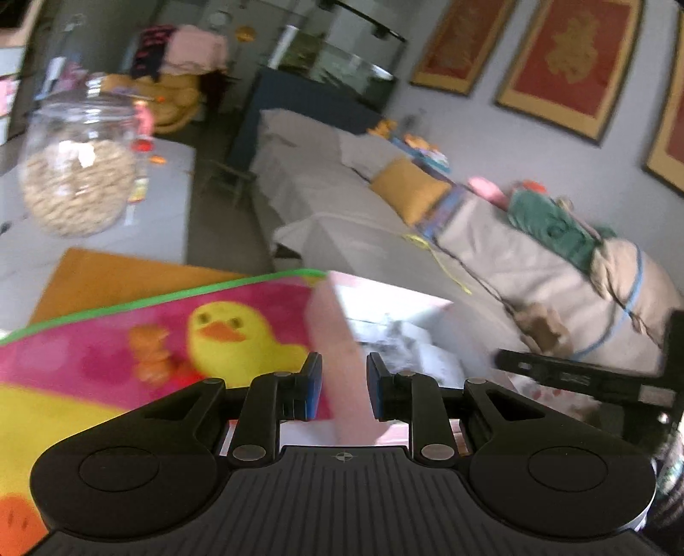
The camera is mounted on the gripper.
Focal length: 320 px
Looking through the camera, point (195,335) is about 11 inches away.
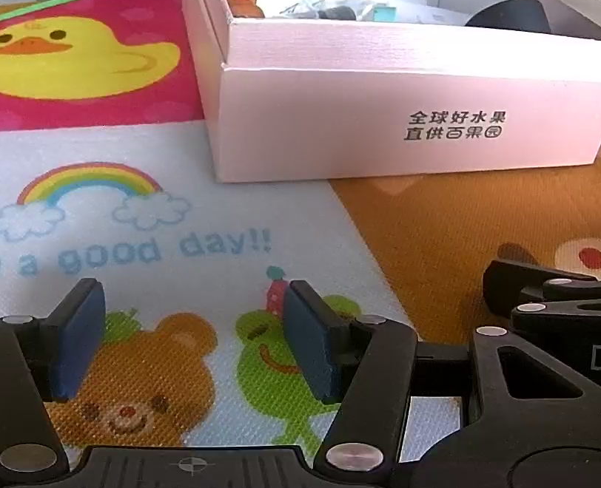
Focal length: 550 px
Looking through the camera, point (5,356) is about 3 inches away.
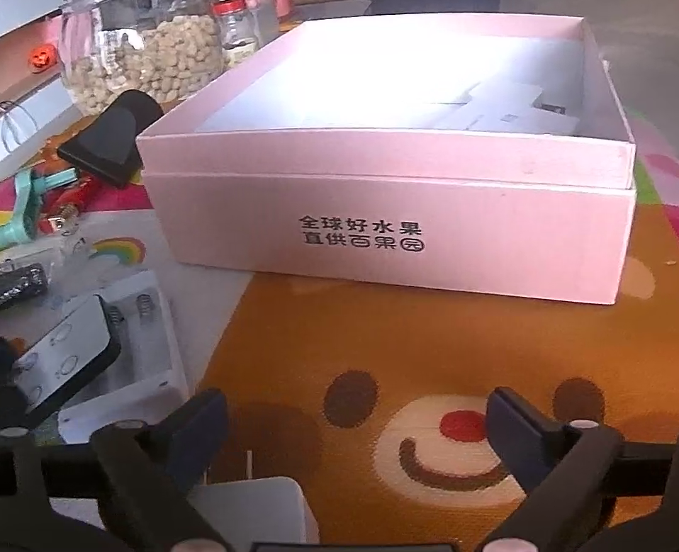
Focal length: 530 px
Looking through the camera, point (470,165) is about 7 inches away.
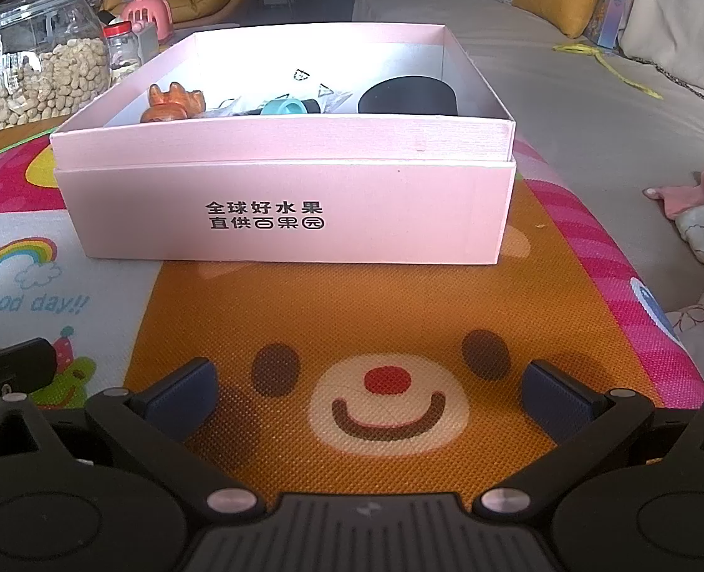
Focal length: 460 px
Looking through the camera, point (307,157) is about 7 inches away.
